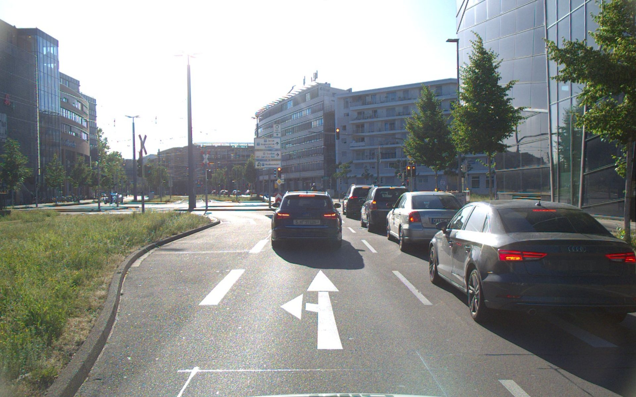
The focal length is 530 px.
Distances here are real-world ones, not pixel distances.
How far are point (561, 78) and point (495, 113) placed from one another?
9.34 m

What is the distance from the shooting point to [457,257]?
7.45 metres

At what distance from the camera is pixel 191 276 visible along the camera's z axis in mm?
9438

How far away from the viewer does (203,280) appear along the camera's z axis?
901 cm

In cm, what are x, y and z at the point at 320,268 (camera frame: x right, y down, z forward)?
(-5, 132, 1011)

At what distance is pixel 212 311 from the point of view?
6.70m

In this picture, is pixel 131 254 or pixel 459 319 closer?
pixel 459 319

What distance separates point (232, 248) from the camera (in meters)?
13.6

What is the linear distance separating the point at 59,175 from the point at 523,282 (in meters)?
84.5

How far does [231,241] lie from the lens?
15.6 m

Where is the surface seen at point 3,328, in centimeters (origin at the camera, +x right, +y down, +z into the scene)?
(-331, 131, 555)

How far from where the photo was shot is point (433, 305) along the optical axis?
7.09 meters

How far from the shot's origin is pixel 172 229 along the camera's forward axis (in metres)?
18.1

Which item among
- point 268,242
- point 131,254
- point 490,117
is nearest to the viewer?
point 131,254

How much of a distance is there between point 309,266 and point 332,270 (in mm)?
736

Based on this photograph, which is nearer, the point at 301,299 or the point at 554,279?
the point at 554,279

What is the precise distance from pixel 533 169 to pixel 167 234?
20202 mm

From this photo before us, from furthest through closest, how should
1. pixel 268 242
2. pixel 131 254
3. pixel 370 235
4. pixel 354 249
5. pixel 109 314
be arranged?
1. pixel 370 235
2. pixel 268 242
3. pixel 354 249
4. pixel 131 254
5. pixel 109 314

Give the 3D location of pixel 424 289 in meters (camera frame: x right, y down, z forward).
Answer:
(1.56, 1.38, 8.20)

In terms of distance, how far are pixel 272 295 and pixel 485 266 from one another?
298cm

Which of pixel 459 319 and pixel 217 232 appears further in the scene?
pixel 217 232

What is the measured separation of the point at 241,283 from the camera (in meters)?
8.47

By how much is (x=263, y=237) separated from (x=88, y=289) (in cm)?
929
